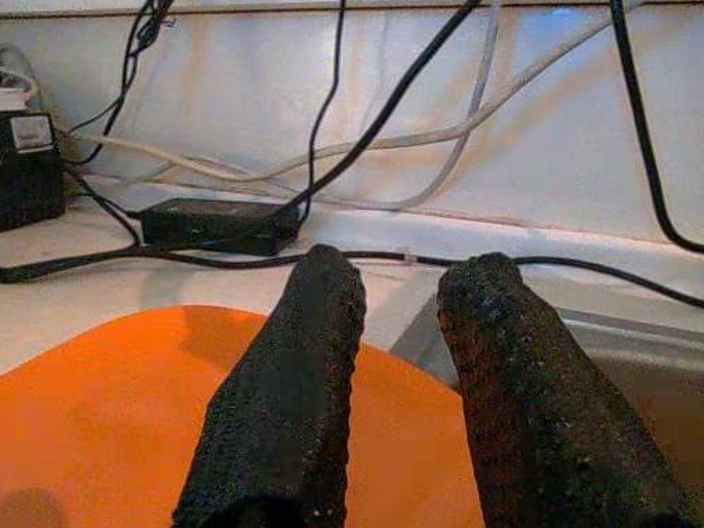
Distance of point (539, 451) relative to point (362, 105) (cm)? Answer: 40.5 cm
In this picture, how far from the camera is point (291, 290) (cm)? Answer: 8.9 cm
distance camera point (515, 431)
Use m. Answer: 0.069 m
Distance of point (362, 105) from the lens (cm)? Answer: 44.0 cm
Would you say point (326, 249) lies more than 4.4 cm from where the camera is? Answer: yes
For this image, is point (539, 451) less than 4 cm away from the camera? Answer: no
